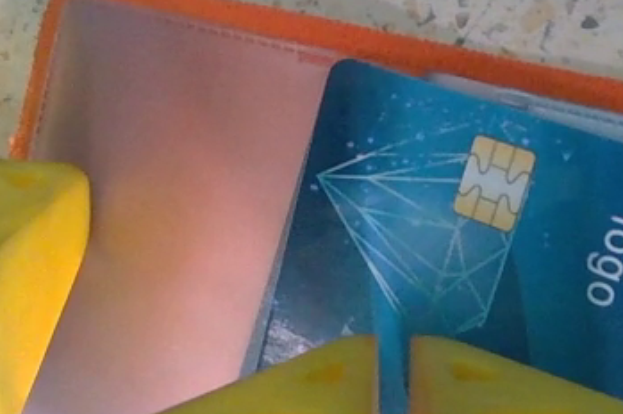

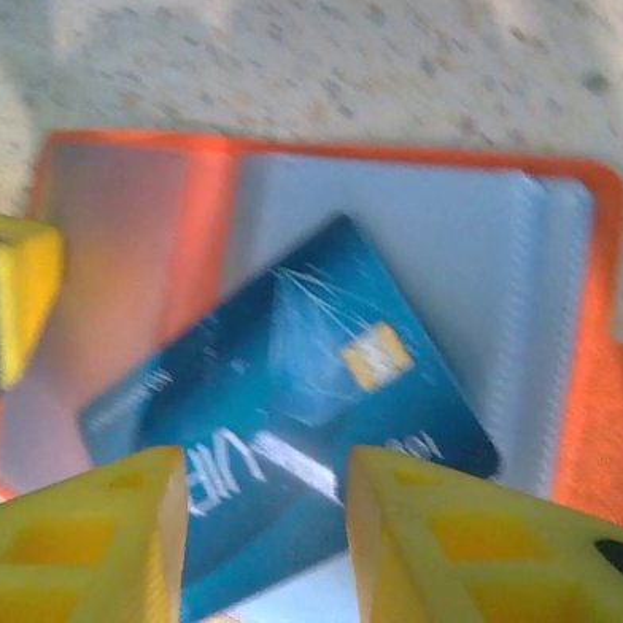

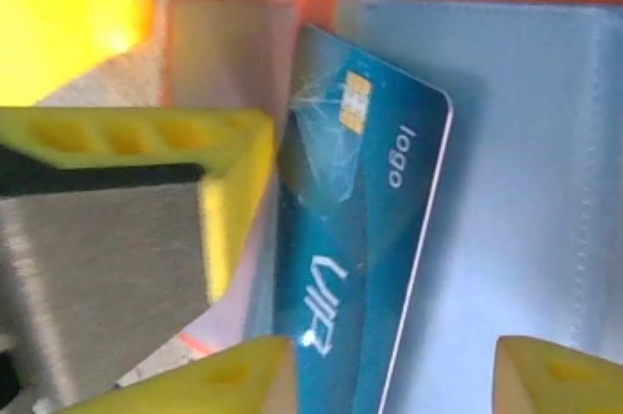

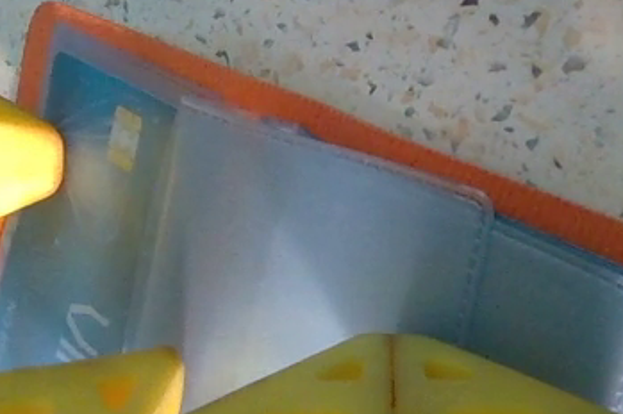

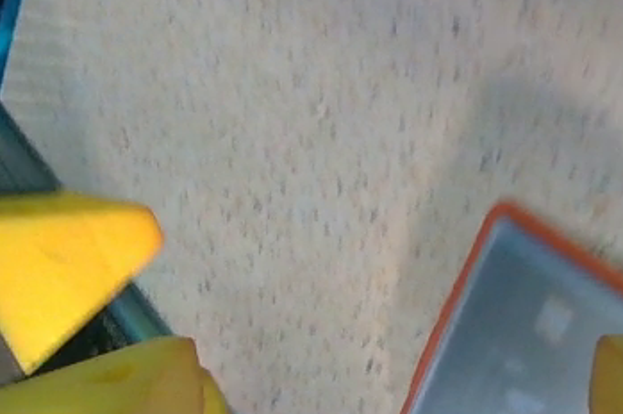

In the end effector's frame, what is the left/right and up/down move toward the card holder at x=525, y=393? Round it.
4cm to the right, 9cm down
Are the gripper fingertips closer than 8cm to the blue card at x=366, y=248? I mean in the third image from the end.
yes
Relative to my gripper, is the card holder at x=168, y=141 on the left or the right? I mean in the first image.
left
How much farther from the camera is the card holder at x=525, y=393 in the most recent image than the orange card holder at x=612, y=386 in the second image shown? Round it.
9cm
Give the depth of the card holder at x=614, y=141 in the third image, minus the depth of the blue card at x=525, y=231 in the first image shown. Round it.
3cm
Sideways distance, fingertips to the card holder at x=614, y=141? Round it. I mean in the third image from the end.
4cm to the right
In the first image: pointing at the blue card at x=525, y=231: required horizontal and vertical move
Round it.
2cm to the right, 2cm up
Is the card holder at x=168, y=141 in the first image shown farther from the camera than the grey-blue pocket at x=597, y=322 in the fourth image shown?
yes
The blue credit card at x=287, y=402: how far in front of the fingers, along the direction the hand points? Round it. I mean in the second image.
4cm
